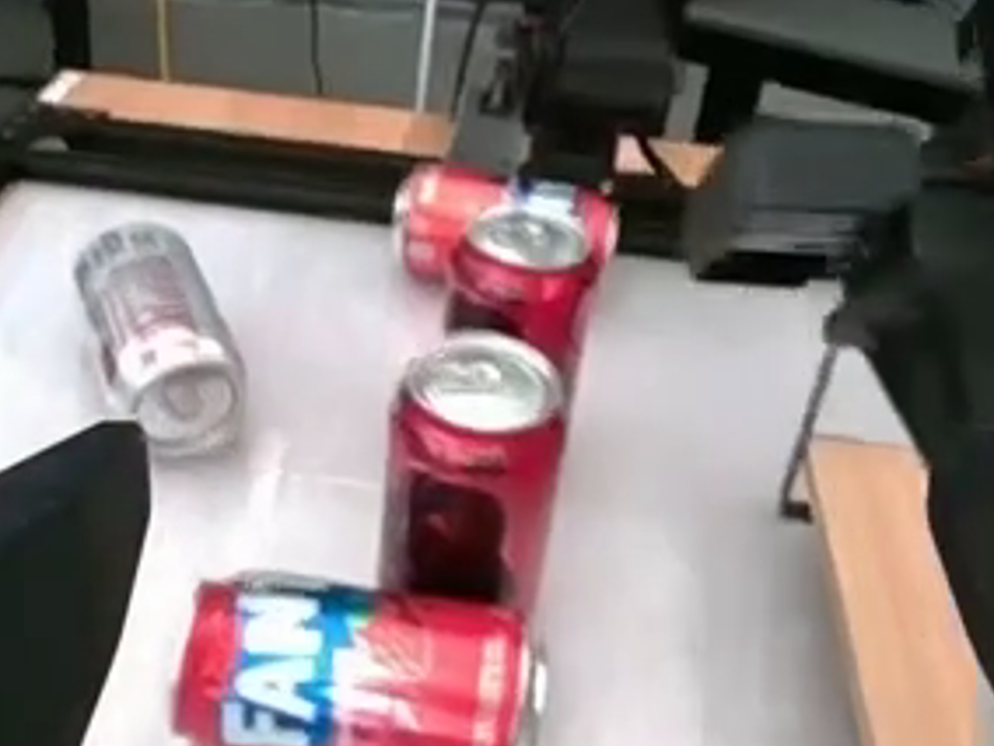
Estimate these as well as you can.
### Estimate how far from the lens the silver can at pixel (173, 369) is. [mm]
501 millimeters

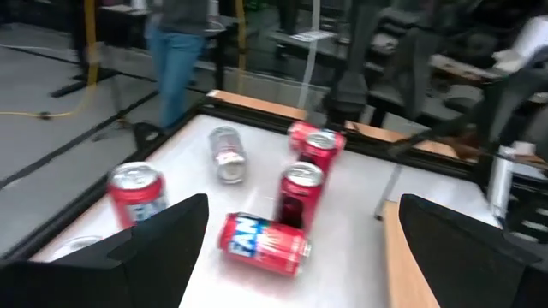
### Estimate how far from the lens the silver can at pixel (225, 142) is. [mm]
542 millimeters

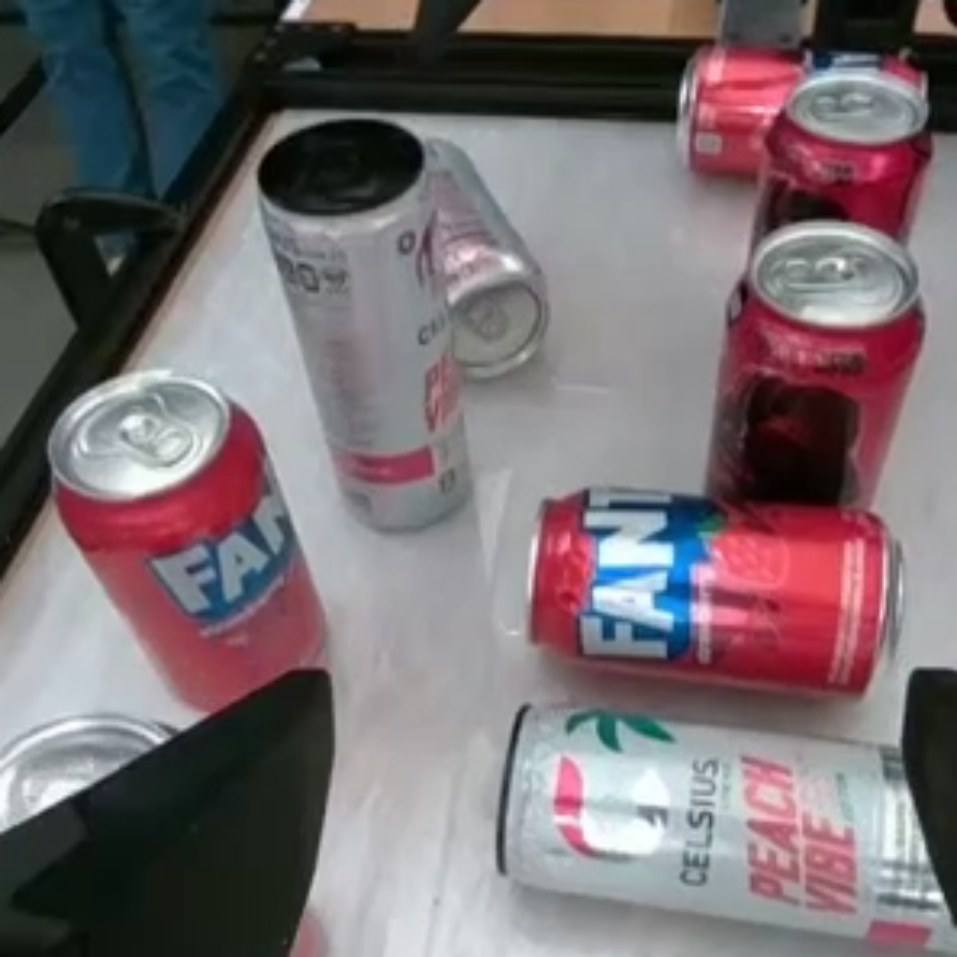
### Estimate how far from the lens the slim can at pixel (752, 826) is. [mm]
295 millimeters

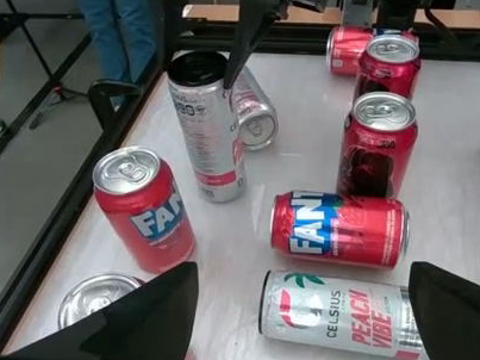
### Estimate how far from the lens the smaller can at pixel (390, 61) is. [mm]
387 millimeters

